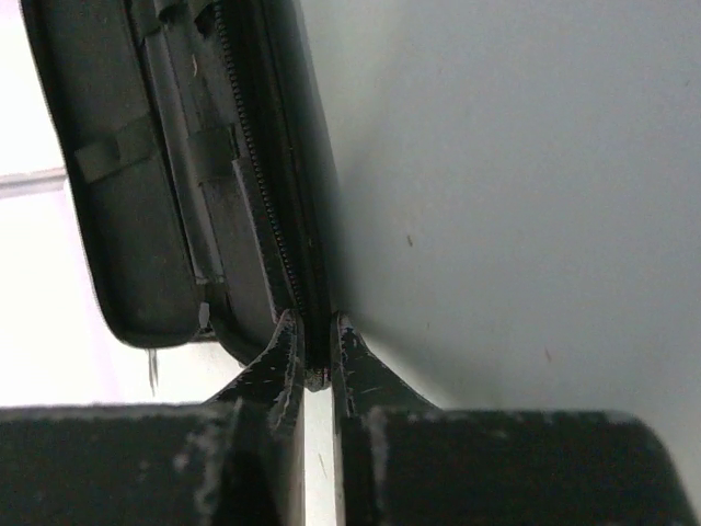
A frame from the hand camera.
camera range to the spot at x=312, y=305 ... 14.4 cm
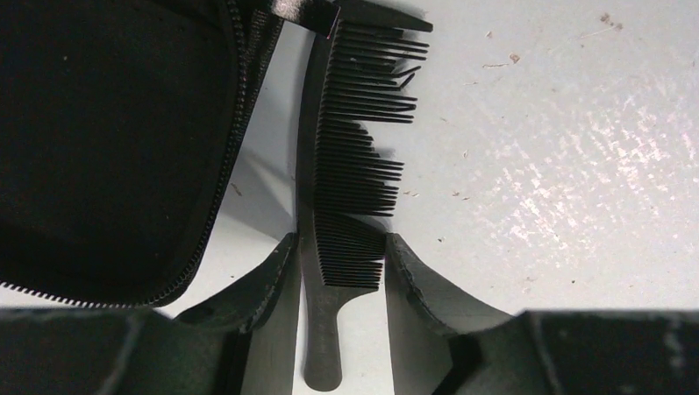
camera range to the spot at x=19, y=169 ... 10.2 cm
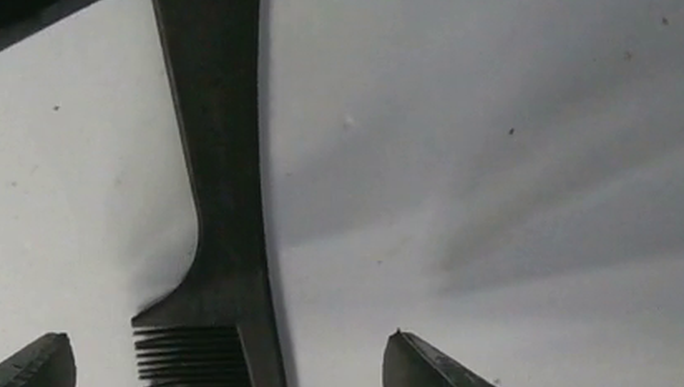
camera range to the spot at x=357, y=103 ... 14.6 cm
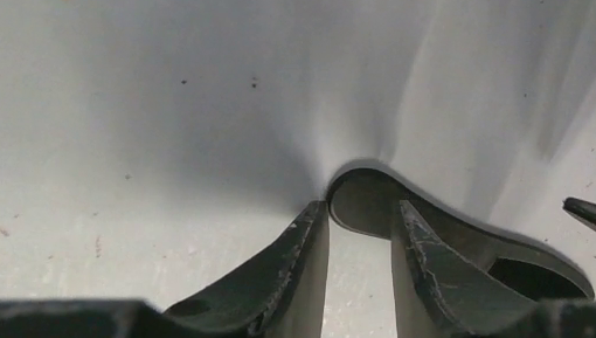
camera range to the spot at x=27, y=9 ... 10.1 cm
